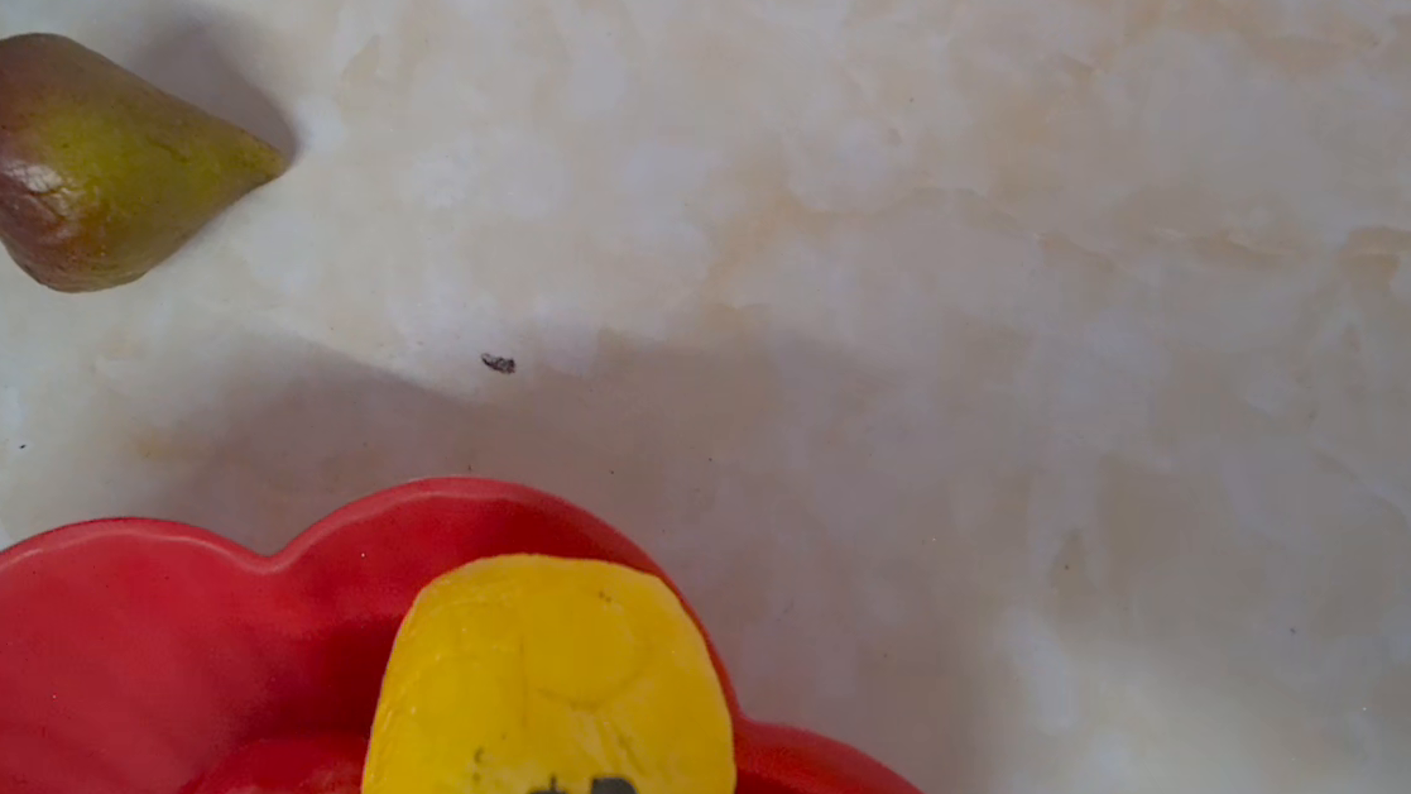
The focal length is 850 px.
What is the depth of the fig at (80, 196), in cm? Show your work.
True span ≈ 4.7 cm
Opposite edges: (37, 280), (141, 78)
Span in pixels = √((141 - 37)² + (280 - 78)²) = 227 px
Depth = focal length · true span / span in pixels = 850 · 4.7 / 227 = 17.6 cm
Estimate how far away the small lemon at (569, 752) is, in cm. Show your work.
True span ≈ 5.1 cm
Opposite edges: (368, 752), (733, 752)
Span in pixels = 733 - 368 = 365 px
Depth = focal length · true span / span in pixels = 850 · 5.1 / 365 = 11.9 cm
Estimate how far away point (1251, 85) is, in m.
0.214
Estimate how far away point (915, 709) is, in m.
0.192
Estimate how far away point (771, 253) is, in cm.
21.1
